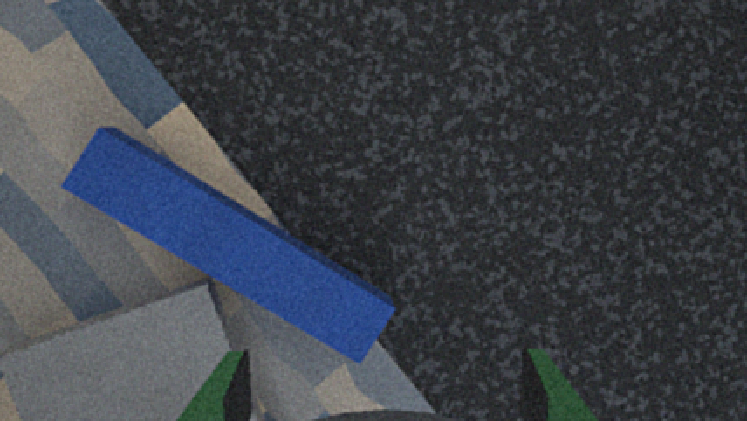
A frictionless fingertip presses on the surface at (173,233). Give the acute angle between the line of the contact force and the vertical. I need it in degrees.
0
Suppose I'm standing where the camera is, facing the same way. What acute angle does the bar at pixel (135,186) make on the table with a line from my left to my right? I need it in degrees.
33
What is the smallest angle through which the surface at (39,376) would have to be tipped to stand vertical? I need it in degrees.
90
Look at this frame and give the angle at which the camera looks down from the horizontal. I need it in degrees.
80
